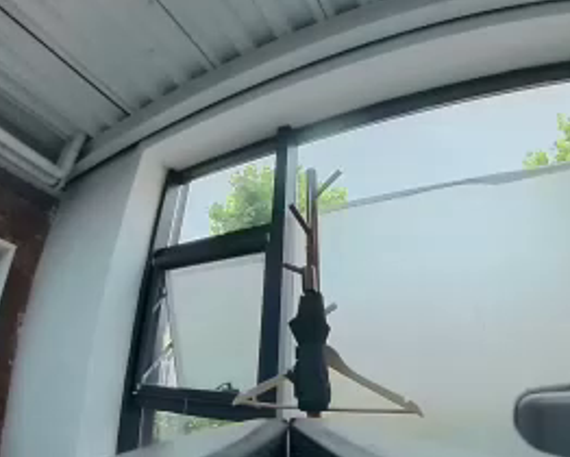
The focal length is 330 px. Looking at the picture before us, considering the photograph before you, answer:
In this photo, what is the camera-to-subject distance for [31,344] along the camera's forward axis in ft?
6.014

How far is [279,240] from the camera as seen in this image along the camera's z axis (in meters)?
1.536

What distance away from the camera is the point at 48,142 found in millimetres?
2389

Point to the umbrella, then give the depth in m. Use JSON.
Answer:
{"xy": [307, 342], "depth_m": 0.643}

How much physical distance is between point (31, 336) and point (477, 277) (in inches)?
105.35

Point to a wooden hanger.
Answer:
(368, 394)

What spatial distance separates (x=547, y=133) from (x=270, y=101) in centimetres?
137.9

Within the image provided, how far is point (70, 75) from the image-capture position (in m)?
1.833

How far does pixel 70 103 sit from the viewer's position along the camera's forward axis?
2.047m

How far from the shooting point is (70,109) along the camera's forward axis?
6.890 ft

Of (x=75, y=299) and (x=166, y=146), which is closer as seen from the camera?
(x=75, y=299)

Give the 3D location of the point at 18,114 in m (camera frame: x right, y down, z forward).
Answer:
(-2.058, -0.922, 2.077)

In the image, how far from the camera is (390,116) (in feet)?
5.471

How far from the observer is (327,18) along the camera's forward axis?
5.147ft

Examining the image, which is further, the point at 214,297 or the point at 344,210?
the point at 214,297

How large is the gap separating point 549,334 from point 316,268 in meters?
0.936

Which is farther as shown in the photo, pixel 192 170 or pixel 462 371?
pixel 192 170

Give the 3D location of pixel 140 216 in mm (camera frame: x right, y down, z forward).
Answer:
(-910, -83, 1965)

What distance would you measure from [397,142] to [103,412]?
2093mm
